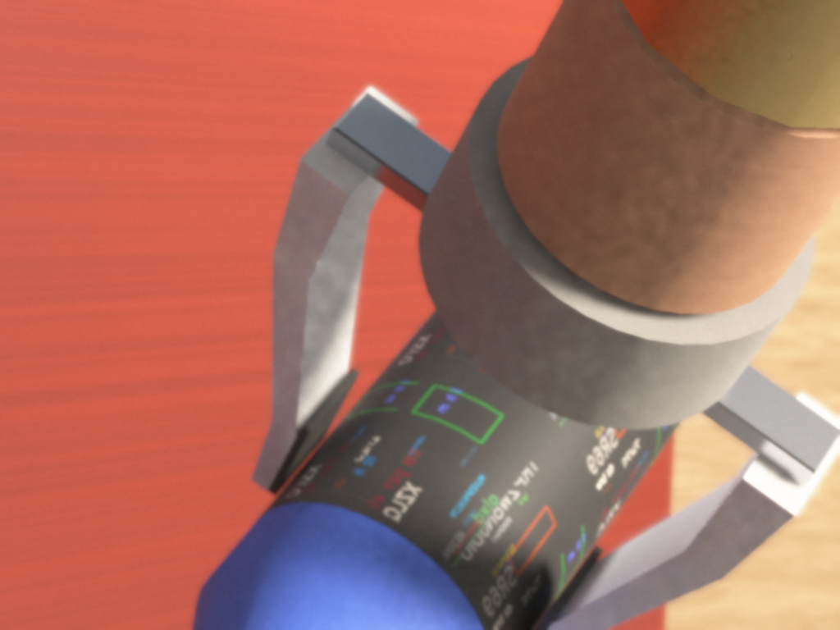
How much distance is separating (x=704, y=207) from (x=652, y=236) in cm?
1.3

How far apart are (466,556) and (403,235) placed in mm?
498

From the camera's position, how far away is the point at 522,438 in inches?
24.17

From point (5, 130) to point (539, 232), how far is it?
1.367 feet

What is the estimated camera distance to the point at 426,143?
1.785 ft

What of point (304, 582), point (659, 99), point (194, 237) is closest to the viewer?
point (659, 99)

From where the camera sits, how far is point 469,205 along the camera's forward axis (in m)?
0.502

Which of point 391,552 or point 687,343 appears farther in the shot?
point 391,552

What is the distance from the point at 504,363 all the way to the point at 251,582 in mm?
103

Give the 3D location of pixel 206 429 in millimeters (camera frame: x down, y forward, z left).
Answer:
(42, 980, 79)

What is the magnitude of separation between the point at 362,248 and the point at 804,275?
0.367 feet

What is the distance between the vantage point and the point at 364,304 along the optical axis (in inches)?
41.80

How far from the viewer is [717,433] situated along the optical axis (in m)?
3.153

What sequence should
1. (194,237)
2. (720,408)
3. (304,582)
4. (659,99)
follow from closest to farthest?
(659,99), (720,408), (304,582), (194,237)

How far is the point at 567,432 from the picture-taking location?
622mm

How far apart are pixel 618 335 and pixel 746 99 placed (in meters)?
0.063

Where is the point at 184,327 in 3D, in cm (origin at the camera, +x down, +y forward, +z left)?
(0.5, 96.4, 8.6)

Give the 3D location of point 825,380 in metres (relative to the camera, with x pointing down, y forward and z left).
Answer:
(0.079, 3.199, -0.491)

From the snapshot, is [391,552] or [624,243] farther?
[391,552]

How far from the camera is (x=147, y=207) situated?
3.085ft

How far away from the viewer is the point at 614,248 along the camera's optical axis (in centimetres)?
48.3

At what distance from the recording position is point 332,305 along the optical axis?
0.583m
